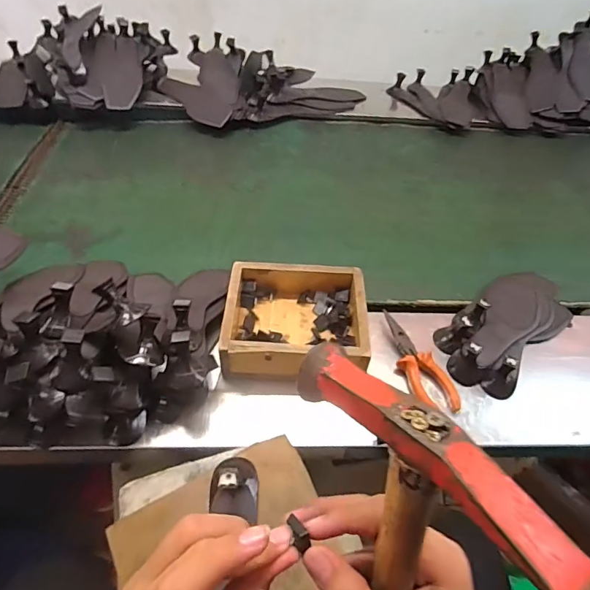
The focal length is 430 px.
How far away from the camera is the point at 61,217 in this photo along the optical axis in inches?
30.67

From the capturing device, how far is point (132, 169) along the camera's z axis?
2.832 ft

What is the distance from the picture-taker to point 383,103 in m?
1.085

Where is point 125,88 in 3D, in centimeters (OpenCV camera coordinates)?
(-37.4, -45.6, 94.0)

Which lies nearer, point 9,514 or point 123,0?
point 9,514

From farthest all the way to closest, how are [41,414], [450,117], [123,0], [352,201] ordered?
[123,0], [450,117], [352,201], [41,414]

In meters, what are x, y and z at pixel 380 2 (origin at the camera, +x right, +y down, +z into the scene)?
(0.317, -1.080, 1.537)

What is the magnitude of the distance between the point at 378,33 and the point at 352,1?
14.6cm

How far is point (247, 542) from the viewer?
0.192 metres

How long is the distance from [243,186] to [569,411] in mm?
646

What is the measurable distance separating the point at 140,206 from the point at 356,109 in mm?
582

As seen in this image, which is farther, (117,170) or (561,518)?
(561,518)

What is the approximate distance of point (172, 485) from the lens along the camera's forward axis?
434 mm

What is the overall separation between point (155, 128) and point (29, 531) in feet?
3.479

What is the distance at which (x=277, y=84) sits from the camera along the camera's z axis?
3.230 feet

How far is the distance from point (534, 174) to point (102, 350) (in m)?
0.932

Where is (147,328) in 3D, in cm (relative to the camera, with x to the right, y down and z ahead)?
(-15.9, 3.5, 46.7)

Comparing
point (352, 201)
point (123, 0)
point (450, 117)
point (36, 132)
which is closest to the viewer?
point (352, 201)

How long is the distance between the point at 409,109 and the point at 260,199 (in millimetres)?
507

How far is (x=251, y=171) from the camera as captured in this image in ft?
2.814

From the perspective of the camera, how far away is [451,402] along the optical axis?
53.0 cm

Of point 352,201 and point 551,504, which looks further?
point 551,504

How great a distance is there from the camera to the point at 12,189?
32.20 inches
